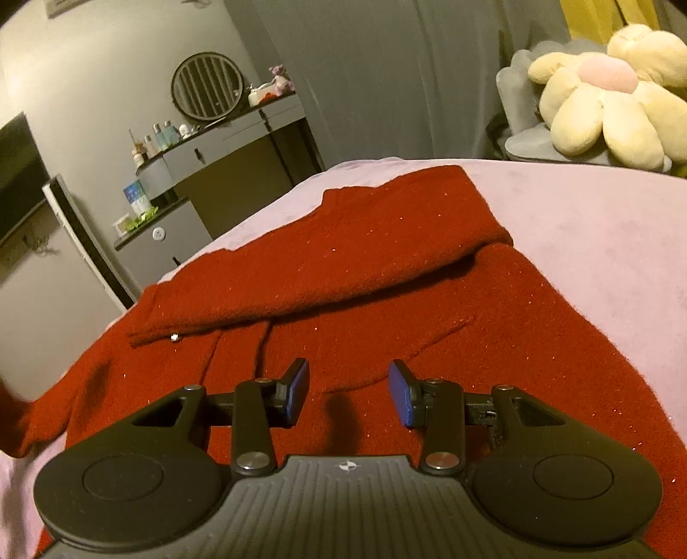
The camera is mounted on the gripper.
Let me know the depth of the spot at (345,345).

From the viewpoint of this photo, the spot at (345,345) is 21.3 centimeters away.

Where along the depth axis is the spot at (211,259), counting from the camera?

The spot at (211,259) appears at a camera distance of 41.0 centimeters.

Determine whether the spot at (604,419) or the spot at (350,147) is closer to the camera.

Out of the spot at (604,419) and the spot at (350,147), closest to the camera is the spot at (604,419).

how far the spot at (345,345) from the spot at (528,182)

A straight line from the spot at (345,345) to the spot at (528,182) would be 29.2 centimeters long.

By what amount is the spot at (147,105) deeper than the spot at (502,223)?

Behind the spot at (502,223), at a greater camera distance, sits the spot at (147,105), by 94.4 centimeters.

